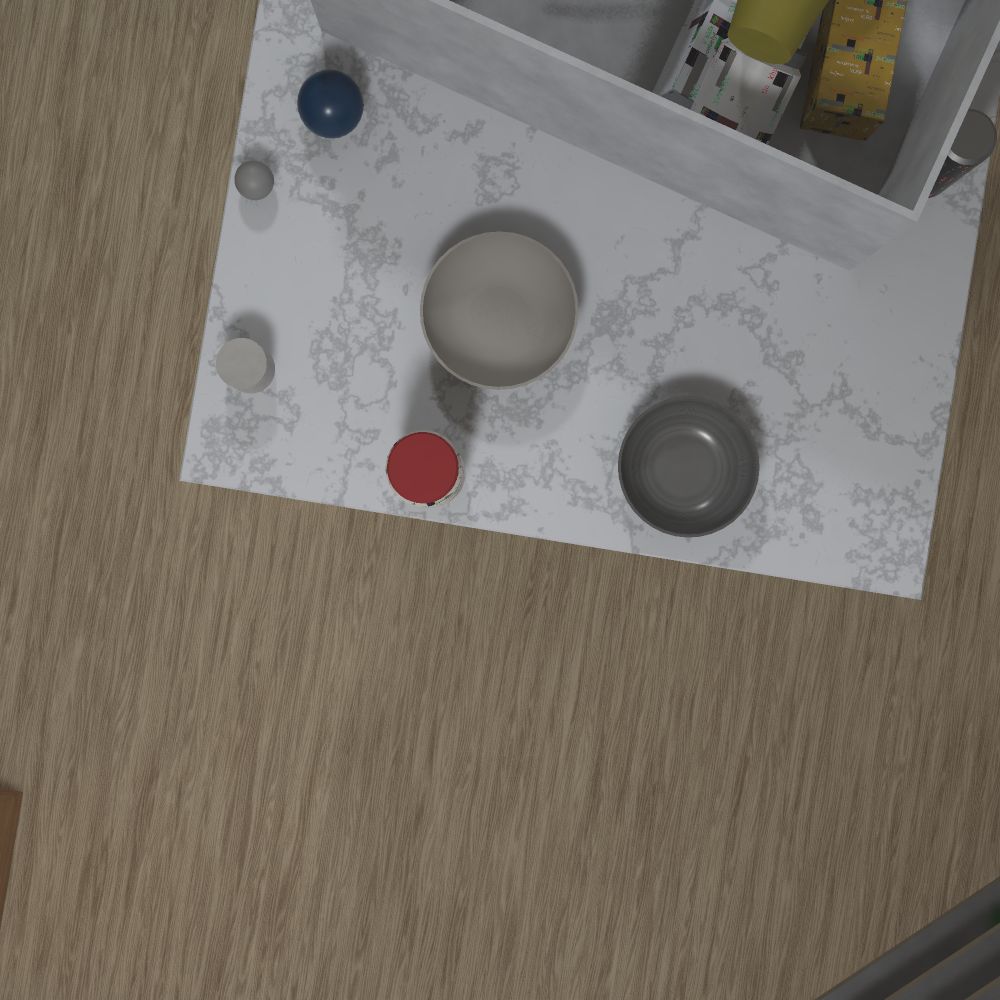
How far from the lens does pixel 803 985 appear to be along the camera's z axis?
2251 millimetres

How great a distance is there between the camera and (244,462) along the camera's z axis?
1351 millimetres

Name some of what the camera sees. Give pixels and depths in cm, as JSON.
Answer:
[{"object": "ball", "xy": [254, 180], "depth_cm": 131.7}]

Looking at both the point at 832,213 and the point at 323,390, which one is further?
the point at 323,390

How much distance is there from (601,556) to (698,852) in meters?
0.54

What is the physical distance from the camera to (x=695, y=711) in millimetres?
2260

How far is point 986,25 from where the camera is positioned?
3.888 feet

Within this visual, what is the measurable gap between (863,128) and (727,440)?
340 mm

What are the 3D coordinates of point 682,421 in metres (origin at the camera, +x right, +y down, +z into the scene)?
(0.187, -0.080, 1.341)

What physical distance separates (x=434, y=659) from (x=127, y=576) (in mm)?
549

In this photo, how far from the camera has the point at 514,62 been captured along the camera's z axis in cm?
119.5

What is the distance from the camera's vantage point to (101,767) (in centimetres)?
225.8

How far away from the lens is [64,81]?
2.28 metres

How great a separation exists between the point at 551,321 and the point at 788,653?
111.5 cm

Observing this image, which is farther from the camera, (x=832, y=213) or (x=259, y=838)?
(x=259, y=838)

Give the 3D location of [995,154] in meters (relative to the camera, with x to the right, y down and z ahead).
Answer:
(0.860, -0.600, 2.277)

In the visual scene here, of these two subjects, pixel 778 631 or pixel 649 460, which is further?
pixel 778 631

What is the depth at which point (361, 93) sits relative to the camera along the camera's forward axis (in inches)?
51.98
